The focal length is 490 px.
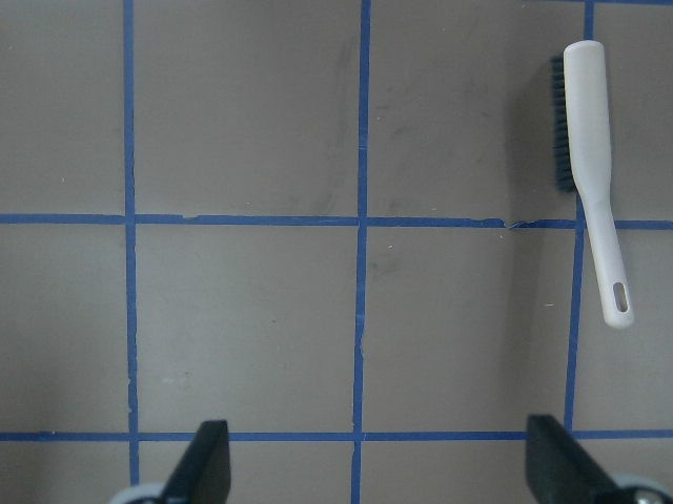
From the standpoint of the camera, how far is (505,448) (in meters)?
0.552

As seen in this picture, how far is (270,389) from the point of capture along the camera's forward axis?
0.536 m

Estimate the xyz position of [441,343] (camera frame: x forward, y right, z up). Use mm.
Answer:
(539, 109, -106)

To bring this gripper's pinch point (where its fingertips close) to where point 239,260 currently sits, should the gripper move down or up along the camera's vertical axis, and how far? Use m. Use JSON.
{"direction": "up", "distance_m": 0.047}

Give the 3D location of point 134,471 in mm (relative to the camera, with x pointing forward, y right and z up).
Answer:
(539, -232, -249)

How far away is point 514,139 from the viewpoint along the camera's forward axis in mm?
522

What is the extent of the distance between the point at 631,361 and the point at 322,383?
0.351m

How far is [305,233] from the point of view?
0.522 m

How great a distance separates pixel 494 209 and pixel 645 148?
0.583 feet

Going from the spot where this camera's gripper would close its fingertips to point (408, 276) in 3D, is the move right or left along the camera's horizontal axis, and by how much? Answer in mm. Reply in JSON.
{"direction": "right", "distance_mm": 61}

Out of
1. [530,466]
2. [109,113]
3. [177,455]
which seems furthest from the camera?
[177,455]

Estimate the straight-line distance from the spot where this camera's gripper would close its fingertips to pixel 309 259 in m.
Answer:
0.372

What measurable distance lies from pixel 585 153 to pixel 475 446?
0.338m

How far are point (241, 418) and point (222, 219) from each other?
0.220 metres

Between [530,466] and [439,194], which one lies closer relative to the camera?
[530,466]

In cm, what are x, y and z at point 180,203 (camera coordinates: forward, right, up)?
(51.4, -17.2, 4.8)

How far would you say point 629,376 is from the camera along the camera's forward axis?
1.806 feet

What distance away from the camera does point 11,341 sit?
52.0 cm

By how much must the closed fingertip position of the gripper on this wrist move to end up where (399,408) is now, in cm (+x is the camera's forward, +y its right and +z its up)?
(38.4, 5.2, -11.9)

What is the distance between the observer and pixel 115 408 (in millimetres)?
531

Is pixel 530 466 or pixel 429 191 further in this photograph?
pixel 429 191

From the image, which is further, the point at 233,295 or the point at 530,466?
the point at 233,295

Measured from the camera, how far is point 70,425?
531 millimetres

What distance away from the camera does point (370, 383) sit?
0.540 meters

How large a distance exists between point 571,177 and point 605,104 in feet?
0.277

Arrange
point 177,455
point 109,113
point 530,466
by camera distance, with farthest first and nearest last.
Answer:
1. point 177,455
2. point 109,113
3. point 530,466
